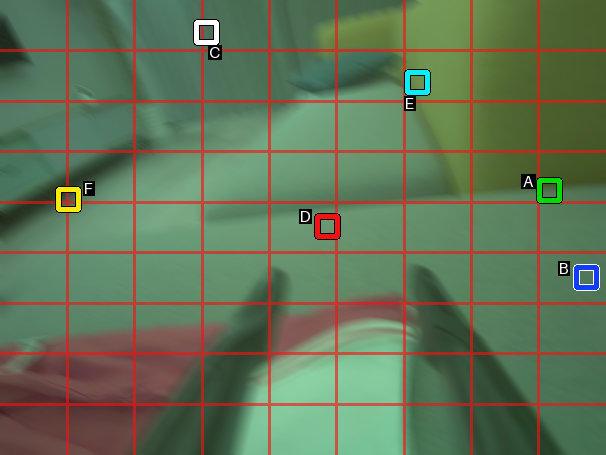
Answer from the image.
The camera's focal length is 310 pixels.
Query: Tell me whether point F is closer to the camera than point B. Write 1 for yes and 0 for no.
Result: 0
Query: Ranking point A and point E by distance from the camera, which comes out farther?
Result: point E
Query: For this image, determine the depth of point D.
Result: ~42.2 centimetres
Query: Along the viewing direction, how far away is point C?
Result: ~360.0 centimetres
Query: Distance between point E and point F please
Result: ~240.0 centimetres
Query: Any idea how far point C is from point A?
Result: ~402.7 centimetres
